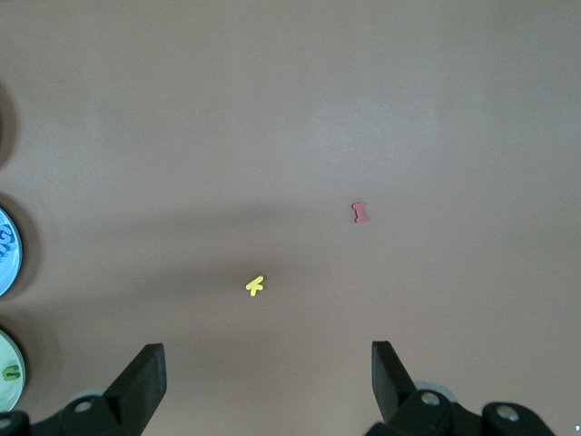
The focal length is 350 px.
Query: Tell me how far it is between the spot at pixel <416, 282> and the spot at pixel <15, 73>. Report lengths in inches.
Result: About 28.6 in
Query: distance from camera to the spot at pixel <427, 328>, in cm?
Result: About 59.0 cm
